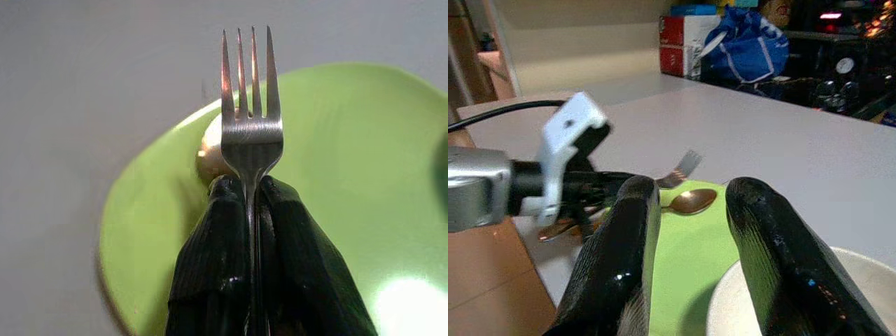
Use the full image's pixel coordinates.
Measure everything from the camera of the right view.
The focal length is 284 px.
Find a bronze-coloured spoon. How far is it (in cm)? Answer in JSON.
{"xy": [689, 201], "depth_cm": 36.2}
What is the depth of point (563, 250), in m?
0.293
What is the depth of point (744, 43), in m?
0.944
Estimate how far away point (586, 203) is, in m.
0.258
